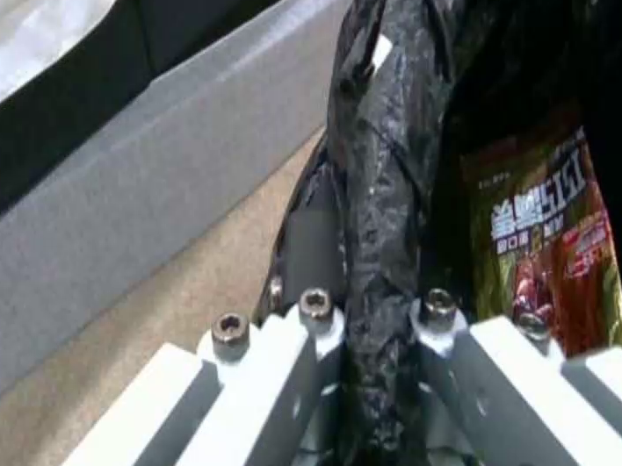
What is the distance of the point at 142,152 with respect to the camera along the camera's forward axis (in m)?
0.47

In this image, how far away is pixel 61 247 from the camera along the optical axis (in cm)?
45.0

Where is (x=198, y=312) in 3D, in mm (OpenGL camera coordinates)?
(-143, -76, -549)

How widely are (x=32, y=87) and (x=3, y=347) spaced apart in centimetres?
22.8

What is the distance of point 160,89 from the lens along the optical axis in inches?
18.86

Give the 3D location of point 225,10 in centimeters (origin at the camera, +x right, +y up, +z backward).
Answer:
(-10.5, 20.5, -51.5)

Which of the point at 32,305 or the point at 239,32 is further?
the point at 239,32

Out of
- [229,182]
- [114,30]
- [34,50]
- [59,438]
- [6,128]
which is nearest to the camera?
[34,50]

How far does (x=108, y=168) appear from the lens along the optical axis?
0.45 m

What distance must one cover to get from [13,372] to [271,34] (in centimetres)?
42.6

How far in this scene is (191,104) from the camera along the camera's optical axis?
49.2 centimetres

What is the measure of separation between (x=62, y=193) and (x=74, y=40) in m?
0.15

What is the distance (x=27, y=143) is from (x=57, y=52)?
0.314 ft

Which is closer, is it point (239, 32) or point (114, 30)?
point (114, 30)

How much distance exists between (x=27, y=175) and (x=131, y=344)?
20.0cm

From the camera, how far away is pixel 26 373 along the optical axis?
1.631 feet

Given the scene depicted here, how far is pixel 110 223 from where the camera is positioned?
482mm

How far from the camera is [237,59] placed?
52.2cm

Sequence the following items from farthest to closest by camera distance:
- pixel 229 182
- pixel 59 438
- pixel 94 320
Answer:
pixel 229 182 > pixel 94 320 > pixel 59 438

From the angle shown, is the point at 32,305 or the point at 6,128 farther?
the point at 32,305

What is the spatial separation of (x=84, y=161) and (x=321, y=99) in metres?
0.37

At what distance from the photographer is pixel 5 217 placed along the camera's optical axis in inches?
15.31

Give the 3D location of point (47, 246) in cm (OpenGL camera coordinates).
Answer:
(-27.0, -1.0, -43.6)
